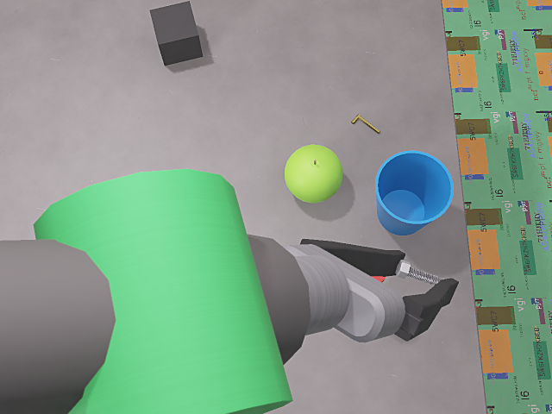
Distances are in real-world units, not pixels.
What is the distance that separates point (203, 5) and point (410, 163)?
36.8cm

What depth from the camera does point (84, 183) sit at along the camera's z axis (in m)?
0.891

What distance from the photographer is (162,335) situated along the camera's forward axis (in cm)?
27.9

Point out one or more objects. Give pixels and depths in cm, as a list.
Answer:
- bolt (407, 271): 55.8 cm
- cup (411, 191): 87.8 cm

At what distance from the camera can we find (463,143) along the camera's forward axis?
5.474 ft

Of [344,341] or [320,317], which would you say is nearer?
[320,317]

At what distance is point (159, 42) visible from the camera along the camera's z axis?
0.895m

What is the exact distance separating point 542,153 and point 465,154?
17.9 centimetres

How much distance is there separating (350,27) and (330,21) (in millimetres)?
28

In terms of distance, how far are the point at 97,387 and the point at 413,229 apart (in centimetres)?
58.9

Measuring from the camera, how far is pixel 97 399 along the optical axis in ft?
0.914

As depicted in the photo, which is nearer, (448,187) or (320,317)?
(320,317)

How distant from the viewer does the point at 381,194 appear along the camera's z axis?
857 mm

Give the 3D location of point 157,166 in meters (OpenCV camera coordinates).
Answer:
(-0.148, -0.051, 0.898)

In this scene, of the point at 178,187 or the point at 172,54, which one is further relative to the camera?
the point at 172,54

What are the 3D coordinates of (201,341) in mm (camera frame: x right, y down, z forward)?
(-29, 53, 282)

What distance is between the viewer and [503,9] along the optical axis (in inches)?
70.21

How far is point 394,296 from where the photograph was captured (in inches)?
17.20
